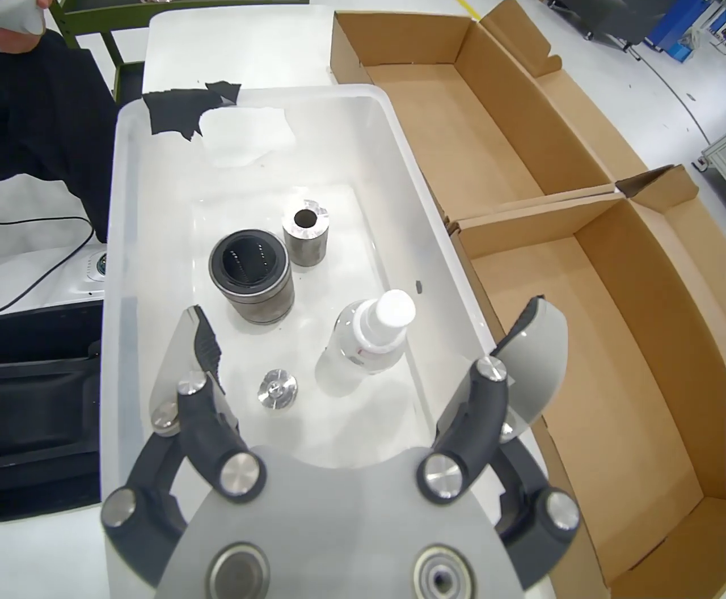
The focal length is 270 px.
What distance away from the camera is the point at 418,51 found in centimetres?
37.7

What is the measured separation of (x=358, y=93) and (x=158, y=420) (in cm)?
24.5

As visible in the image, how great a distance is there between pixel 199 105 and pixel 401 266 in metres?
0.194

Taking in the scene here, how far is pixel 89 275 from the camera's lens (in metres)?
0.459

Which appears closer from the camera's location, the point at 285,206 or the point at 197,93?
the point at 197,93

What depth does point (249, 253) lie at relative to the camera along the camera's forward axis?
19.9cm

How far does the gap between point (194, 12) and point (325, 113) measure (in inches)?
16.19

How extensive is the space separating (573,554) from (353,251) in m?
0.276

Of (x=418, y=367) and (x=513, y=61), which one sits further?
(x=513, y=61)

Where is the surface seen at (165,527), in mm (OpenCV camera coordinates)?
(-46, 59, 63)

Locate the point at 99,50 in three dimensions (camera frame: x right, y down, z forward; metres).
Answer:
(-1.219, -1.156, 1.186)

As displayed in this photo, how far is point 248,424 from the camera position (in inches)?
8.01

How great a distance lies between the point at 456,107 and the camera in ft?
1.213

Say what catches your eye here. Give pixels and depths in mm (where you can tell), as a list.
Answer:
- cardboard boxes (511, 241): 265 mm
- clear bin (121, 237)

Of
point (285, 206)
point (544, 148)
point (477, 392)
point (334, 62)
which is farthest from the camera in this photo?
point (334, 62)

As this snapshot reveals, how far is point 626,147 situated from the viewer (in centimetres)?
39.9

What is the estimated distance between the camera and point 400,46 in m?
0.365

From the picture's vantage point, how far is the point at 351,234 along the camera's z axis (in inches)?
10.89
